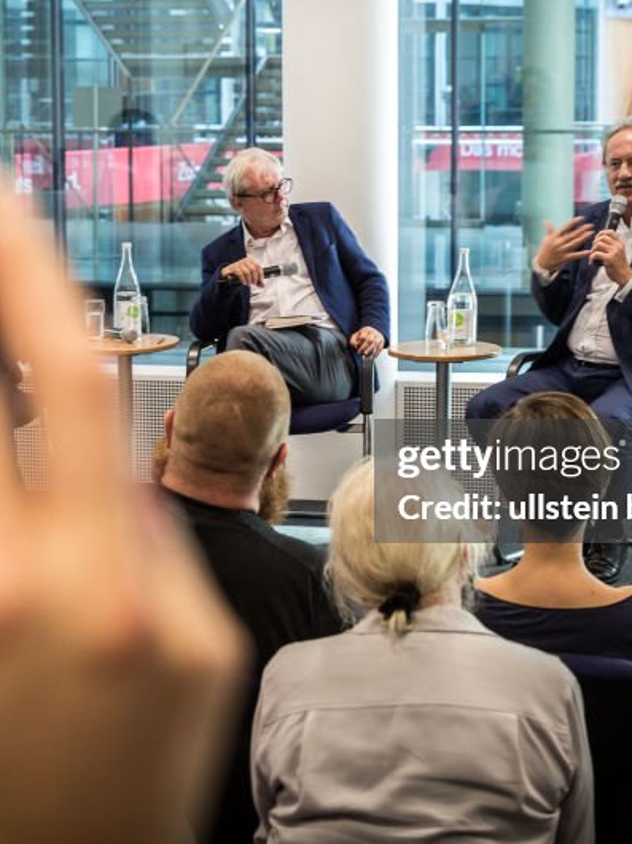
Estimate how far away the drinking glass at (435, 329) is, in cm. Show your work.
Opposite edges: (436, 300), (436, 350)
Physical size ≈ 17.4 cm
Apparent size = 350 − 300 = 50 px
Focal length ≈ 1470 px
Depth = focal length × physical size ÷ apparent size = 1470 × 17.4 ÷ 50 = 511.6 cm
